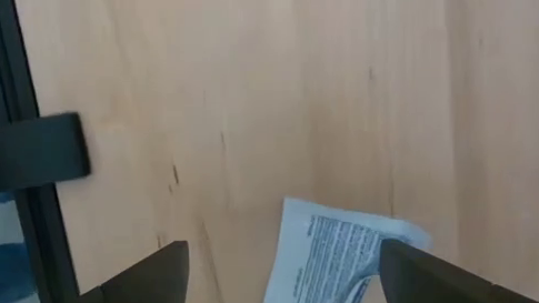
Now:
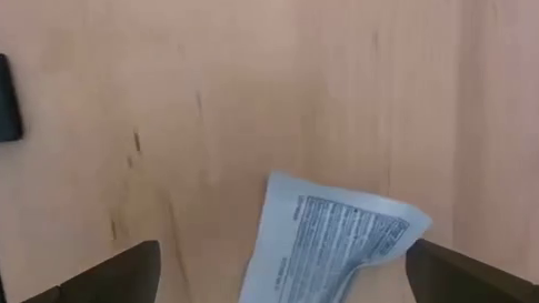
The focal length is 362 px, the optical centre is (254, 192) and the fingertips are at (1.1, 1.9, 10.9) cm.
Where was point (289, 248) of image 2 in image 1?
[304, 260]
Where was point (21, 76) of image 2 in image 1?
[89, 128]
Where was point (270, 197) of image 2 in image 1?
[286, 217]
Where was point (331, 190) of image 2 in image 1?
[339, 211]
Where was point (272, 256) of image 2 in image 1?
[290, 268]
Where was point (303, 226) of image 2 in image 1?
[316, 242]
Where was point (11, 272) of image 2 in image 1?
[85, 279]
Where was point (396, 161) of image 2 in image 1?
[398, 183]
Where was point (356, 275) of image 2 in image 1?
[365, 285]
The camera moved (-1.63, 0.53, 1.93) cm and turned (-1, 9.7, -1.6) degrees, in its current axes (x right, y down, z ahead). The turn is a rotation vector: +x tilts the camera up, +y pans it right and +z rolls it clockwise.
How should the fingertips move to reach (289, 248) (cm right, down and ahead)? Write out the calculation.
Match in image 1: (304, 260)
Lens distortion: small
Corrected for the turn = (304, 260) rotated by (1, -9.7, 1.6) degrees = (241, 253)
Shift in x = 241 − 289 = -48 px
Pixels from centre = 241 − 254 = -13 px
Depth = (focal length × move right − pixels from centre × move ahead) ÷ shift = (362 × (-1.63) − (-13) × 1.93) ÷ (-48) = (-590.06 − (-25.09)) ÷ (-48) = -564.97 ÷ (-48) = 11.8 cm
Right of the camera = (x − centre x) × depth ÷ focal length = (289 − 254) × 11.8 ÷ 362 = 1.1 cm
Down from the camera = (y − centre y) × depth ÷ focal length = (248 − 192) × 11.8 ÷ 362 = 1.8 cm
From the fingertips = (right, down, depth) − fingertips = (1.1, 1.8, 11.8) − (1.1, 1.9, 10.9) = (0.0, -0.1, 0.9) cm
Between the fingers? maybe
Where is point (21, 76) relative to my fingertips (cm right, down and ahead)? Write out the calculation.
Match in image 1: (89, 128)
Lens distortion: small
Corrected for the turn = (89, 128) rotated by (1, -9.7, 1.6) degrees = (9, 109)
Shift in y = 109 − 76 = 33 px
Pixels from centre = 109 − 192 = -83 px
Depth = (focal length × move down − pixels from centre × move ahead) ÷ shift = (362 × 0.53 − (-83) × 1.93) ÷ 33 = (191.86 − (-160.19)) ÷ 33 = 352.05 ÷ 33 = 10.7 cm
Right of the camera = (x − centre x) × depth ÷ focal length = (21 − 254) × 10.7 ÷ 362 = -6.9 cm
Down from the camera = (y − centre y) × depth ÷ focal length = (76 − 192) × 10.7 ÷ 362 = -3.4 cm
From the fingertips = (right, down, depth) − fingertips = (-6.9, -3.4, 10.7) − (1.1, 1.9, 10.9) = (-8.0, -5.3, -0.2) cm
Between the fingers? no
